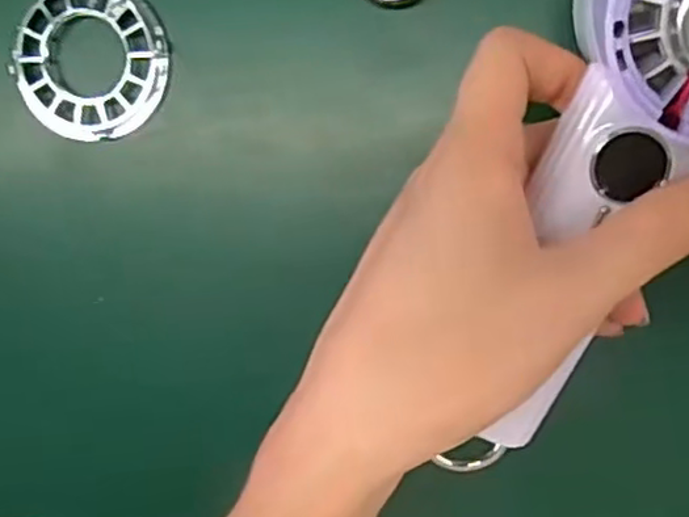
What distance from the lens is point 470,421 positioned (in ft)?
0.67

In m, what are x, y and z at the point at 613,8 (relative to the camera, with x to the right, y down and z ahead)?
(0.067, -0.060, 0.196)

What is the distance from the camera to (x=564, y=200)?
0.758 feet

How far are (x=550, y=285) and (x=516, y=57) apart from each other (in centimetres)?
7.0

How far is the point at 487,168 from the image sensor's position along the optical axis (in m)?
0.21

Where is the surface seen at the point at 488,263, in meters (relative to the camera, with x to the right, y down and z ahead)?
(0.038, 0.002, 0.203)

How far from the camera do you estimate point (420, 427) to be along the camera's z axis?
0.675 feet

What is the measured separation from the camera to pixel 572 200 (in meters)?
0.23

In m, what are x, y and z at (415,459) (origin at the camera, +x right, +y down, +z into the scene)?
(0.019, 0.053, 0.208)

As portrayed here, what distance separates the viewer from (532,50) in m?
0.23

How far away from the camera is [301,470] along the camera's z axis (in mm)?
210

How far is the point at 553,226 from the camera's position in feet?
0.77

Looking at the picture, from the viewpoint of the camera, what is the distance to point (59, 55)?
0.33m
